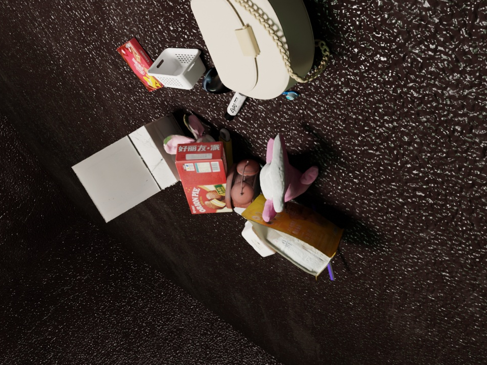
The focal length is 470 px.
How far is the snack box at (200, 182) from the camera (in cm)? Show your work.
Edge pixels: (202, 142), (202, 213)
Physical size ~ 18.2 cm
Apparent size = 213 - 142 = 71 px
Distance = focal length * physical size / apparent size = 470 * 18.2 / 71 = 120.5 cm
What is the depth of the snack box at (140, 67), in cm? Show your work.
Edge pixels: (126, 42), (160, 88)
Physical size ~ 14.5 cm
Apparent size = sqrt((160 - 126)**2 + (88 - 42)**2) = 57 px
Distance = focal length * physical size / apparent size = 470 * 14.5 / 57 = 119.6 cm
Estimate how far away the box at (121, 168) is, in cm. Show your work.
Edge pixels: (84, 188), (182, 131)
Physical size ~ 29.2 cm
Apparent size = sqrt((182 - 84)**2 + (188 - 131)**2) = 113 px
Distance = focal length * physical size / apparent size = 470 * 29.2 / 113 = 121.5 cm
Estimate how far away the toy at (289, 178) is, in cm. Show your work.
Edge pixels: (316, 166), (265, 221)
Physical size ~ 16.3 cm
Apparent size = sqrt((316 - 265)**2 + (221 - 166)**2) = 75 px
Distance = focal length * physical size / apparent size = 470 * 16.3 / 75 = 102.1 cm
